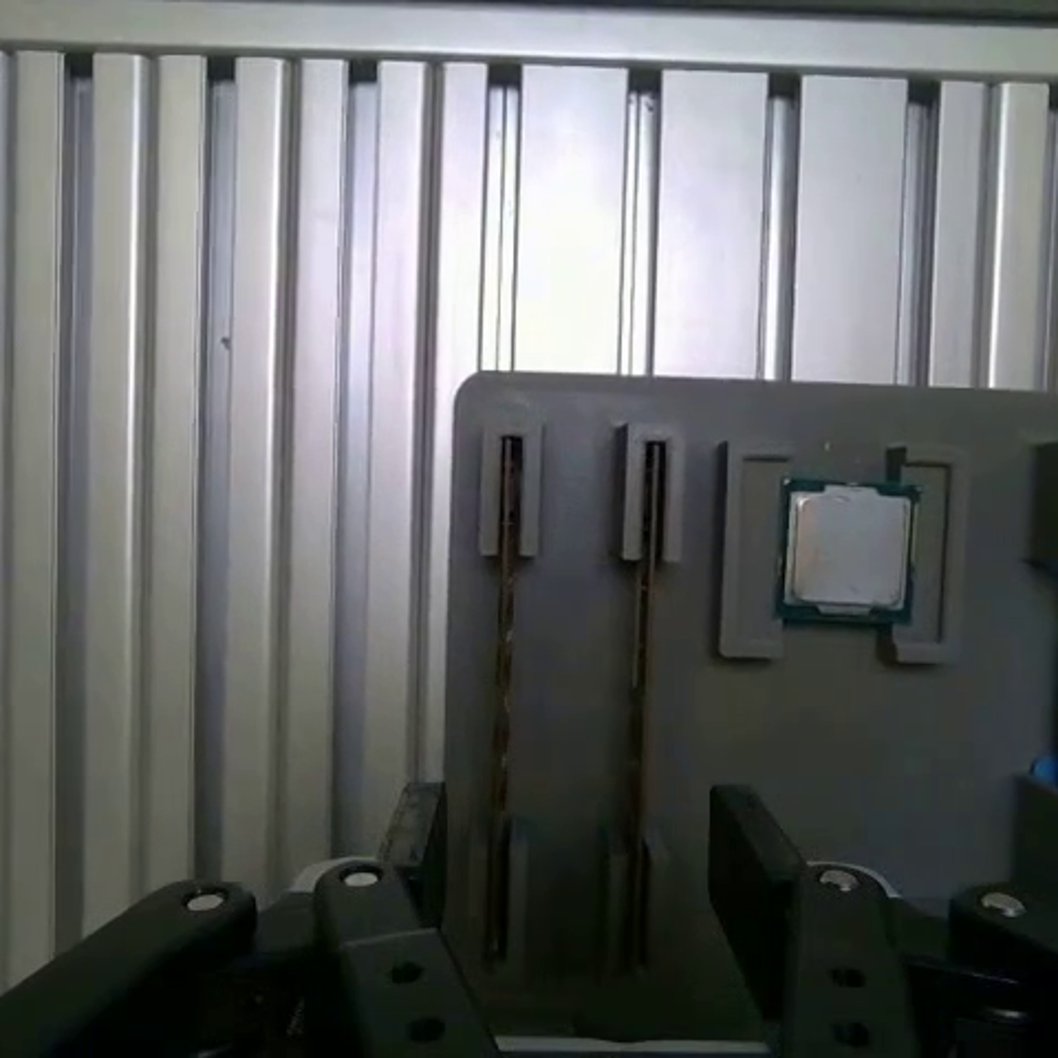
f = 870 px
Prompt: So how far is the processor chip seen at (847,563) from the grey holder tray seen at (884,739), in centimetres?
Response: 5.3

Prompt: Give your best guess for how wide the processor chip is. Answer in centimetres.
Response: 3.3

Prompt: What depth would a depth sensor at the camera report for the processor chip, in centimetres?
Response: 22.7

